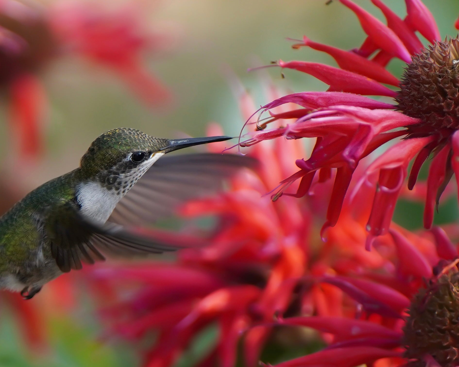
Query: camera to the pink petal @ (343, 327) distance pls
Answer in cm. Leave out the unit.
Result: 21.9
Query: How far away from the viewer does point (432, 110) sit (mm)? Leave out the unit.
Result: 208
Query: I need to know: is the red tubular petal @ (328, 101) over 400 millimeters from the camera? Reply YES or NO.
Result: NO
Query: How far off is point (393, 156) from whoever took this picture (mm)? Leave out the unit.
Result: 196
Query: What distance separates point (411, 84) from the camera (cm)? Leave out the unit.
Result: 21.4
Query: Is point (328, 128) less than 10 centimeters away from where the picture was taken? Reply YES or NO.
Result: NO
